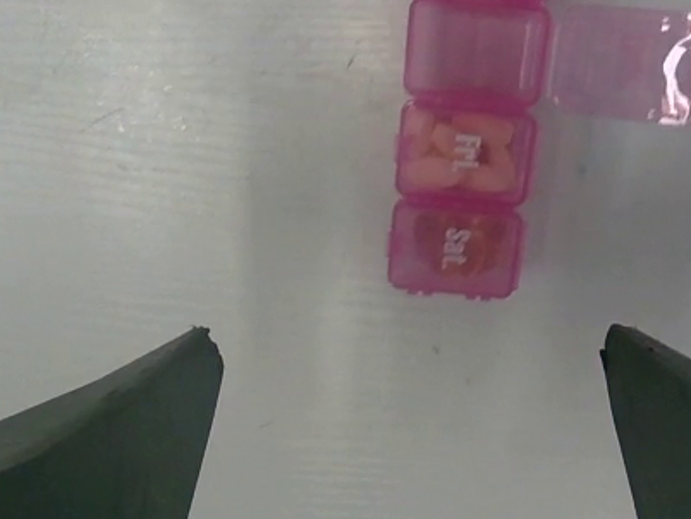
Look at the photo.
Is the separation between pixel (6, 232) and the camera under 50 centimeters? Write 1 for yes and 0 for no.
1
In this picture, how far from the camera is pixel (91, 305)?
24.0 centimeters.
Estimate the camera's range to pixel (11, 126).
22.4 centimeters.
